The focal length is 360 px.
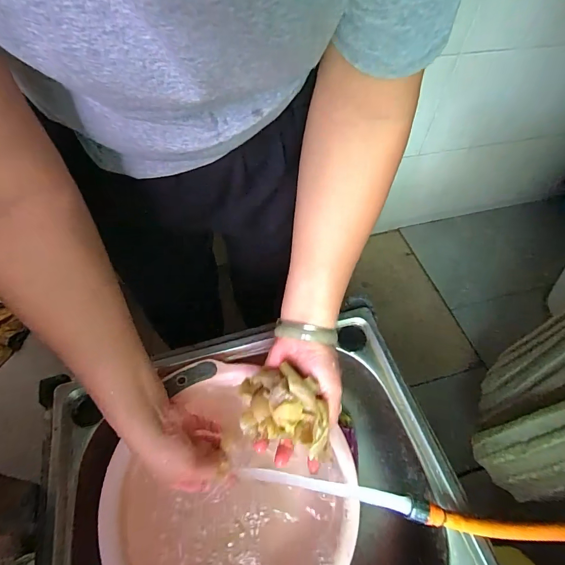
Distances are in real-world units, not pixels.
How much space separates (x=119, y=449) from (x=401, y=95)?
44.4 cm

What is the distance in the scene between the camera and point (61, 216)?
0.28 metres

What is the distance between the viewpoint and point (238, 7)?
163 millimetres

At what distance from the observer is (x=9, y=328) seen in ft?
3.72

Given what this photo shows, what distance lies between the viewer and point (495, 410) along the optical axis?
75.5cm

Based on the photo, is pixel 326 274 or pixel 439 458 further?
pixel 439 458

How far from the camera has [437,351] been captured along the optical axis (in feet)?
4.08

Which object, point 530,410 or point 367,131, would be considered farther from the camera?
point 530,410

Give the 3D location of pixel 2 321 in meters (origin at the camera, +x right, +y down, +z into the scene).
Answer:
(-0.911, 0.127, 1.154)

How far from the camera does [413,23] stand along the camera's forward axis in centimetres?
22.1

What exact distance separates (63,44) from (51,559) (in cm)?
43.6

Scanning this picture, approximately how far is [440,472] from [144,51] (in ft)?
1.51

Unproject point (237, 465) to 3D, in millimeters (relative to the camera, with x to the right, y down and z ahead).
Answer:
(-52, 213, 411)

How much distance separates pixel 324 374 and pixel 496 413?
58.4cm

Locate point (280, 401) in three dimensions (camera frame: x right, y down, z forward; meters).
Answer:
(-0.002, 0.117, 0.350)

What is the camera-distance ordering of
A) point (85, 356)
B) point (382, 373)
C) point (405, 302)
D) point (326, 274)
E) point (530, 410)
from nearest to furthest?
point (85, 356) → point (326, 274) → point (382, 373) → point (530, 410) → point (405, 302)

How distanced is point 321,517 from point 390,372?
186 millimetres

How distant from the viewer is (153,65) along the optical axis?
195mm

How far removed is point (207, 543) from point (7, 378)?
3.225 feet

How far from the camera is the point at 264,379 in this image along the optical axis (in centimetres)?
37.8

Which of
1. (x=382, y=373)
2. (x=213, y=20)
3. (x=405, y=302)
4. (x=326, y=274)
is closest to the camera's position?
(x=213, y=20)

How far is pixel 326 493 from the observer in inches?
15.86
